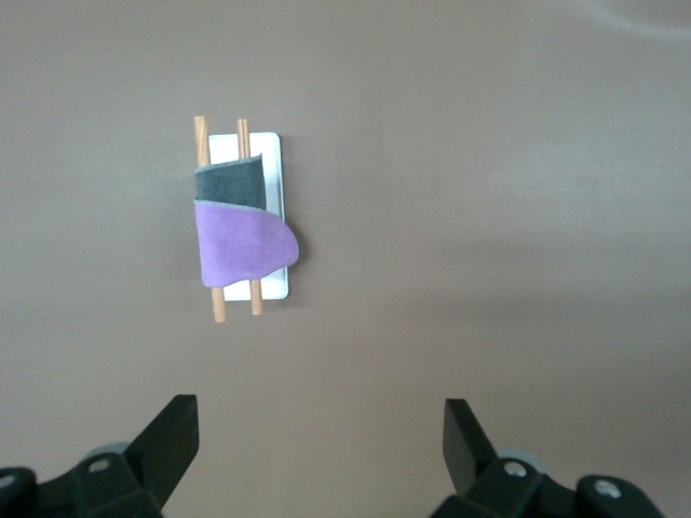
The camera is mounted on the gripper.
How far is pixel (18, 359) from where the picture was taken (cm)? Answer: 65.1 cm
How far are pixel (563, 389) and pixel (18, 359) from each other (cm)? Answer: 85.0 cm
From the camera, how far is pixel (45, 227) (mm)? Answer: 623 mm
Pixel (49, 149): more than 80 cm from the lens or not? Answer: No
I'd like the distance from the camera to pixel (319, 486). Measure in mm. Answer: 671 mm
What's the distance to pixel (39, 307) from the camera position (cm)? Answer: 64.0 cm
